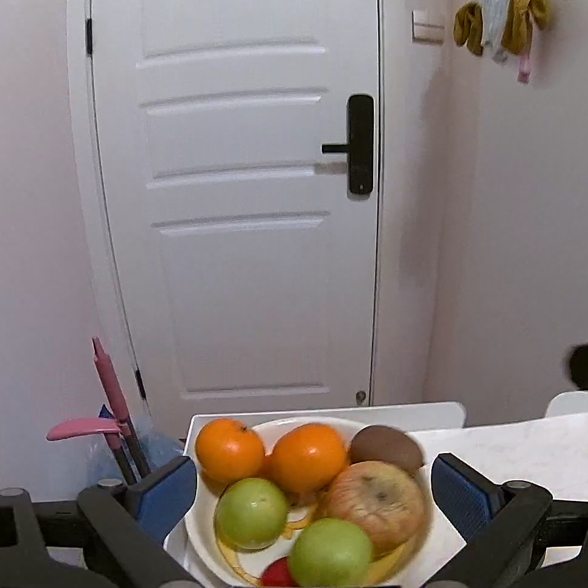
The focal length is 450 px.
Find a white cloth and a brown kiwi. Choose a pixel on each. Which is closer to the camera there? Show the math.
White cloth: pixel (562, 455), depth ≈ 42.3 cm
Brown kiwi: pixel (386, 447), depth ≈ 36.5 cm
Compare the depths: 36.5 < 42.3
Answer: brown kiwi
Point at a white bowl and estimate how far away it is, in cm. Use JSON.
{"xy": [206, 552], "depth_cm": 29.5}
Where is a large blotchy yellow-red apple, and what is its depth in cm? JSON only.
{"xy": [375, 503], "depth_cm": 30.2}
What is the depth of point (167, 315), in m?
1.322
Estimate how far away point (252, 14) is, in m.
0.905
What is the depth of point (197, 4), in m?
0.873
